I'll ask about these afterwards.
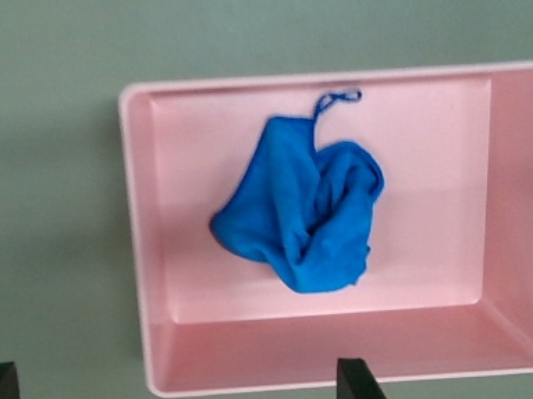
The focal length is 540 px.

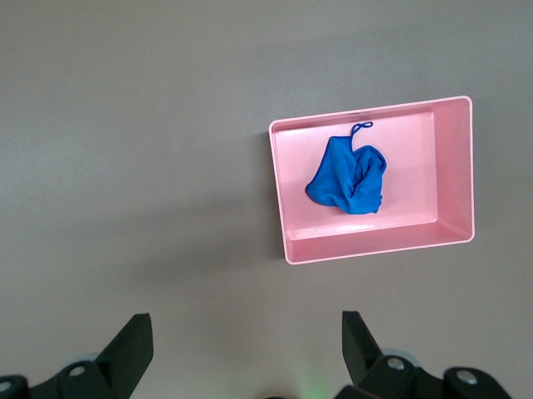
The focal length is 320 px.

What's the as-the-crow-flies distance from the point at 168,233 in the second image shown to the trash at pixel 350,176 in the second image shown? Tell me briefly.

About 36.8 cm.

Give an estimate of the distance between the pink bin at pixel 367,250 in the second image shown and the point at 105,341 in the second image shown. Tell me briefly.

Looks like 57.6 cm.

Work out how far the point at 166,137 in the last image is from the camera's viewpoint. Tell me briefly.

The depth is 60.7 cm.

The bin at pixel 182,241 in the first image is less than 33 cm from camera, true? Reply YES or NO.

NO

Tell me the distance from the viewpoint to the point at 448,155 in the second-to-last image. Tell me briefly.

50.1 cm from the camera.

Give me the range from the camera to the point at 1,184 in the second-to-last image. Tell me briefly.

Somewhere near 46.1 cm.

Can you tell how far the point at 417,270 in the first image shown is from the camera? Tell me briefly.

52.8 cm or so.

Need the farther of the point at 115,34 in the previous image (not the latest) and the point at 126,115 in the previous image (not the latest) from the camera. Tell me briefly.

The point at 115,34 in the previous image (not the latest) is farther.

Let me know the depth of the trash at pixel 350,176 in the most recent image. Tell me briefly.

57.3 cm, roughly.

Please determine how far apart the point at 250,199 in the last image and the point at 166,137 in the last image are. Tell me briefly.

Looks like 19.7 cm.

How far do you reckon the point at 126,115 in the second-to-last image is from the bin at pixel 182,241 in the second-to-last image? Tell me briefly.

Somewhere around 16.3 cm.

